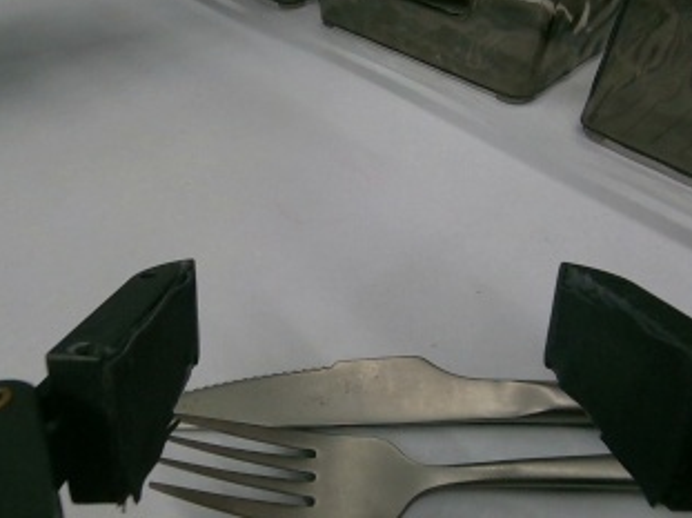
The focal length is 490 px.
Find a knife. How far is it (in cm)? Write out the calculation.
Pixel: (394, 390)
Edges: (382, 359), (382, 423)
Apparent size = 423 - 359 = 64 px
Real size ≈ 1.9 cm
Depth = focal length × real size / apparent size = 490 × 1.9 / 64 = 14.5 cm
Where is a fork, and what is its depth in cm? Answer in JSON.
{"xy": [343, 463], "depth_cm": 12.5}
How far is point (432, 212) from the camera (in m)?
0.18
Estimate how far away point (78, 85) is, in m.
0.28
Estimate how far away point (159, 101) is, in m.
0.26
